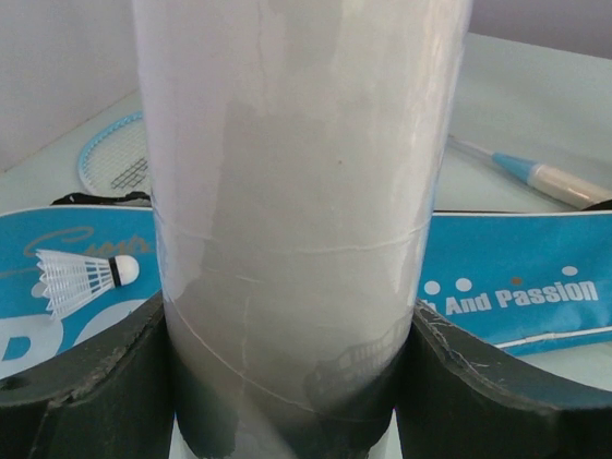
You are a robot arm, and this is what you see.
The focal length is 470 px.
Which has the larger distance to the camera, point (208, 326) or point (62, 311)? Point (62, 311).
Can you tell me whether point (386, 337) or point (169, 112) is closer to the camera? Point (169, 112).
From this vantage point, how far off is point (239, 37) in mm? Approx. 67 mm.
